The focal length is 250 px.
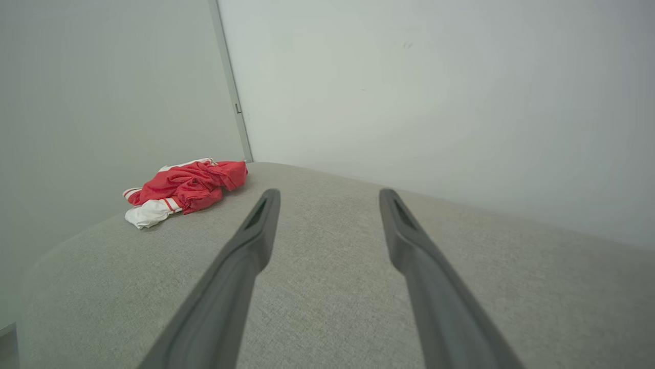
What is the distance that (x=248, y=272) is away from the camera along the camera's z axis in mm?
76

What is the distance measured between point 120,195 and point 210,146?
12.44 inches

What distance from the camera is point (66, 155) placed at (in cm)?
61.1

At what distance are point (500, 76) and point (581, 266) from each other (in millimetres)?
346

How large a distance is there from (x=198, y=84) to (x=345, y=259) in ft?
2.71

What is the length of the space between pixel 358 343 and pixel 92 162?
829 millimetres

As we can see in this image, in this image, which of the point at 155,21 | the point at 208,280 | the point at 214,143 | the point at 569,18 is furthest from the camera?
the point at 214,143

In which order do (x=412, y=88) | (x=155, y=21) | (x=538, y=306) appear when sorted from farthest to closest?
(x=155, y=21) → (x=412, y=88) → (x=538, y=306)

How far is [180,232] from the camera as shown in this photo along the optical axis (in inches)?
14.88

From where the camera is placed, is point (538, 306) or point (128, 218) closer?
point (538, 306)

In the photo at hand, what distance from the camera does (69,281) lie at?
12.45 inches

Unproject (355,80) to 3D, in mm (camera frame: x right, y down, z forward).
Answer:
(75, -257, 630)

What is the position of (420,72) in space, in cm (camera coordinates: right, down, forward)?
(20.3, -23.6, 53.0)

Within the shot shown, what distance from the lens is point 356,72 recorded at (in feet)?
2.04

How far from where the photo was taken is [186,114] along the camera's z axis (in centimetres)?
82.6

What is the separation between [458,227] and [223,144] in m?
0.87

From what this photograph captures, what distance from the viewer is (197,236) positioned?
1.197 ft

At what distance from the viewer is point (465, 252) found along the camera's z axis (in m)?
0.29

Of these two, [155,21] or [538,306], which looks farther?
[155,21]

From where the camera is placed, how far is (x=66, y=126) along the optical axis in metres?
0.60

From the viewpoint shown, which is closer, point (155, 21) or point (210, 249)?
point (210, 249)

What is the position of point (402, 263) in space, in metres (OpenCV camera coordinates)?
(0.025, 0.026, 0.080)

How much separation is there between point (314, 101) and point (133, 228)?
1.769ft
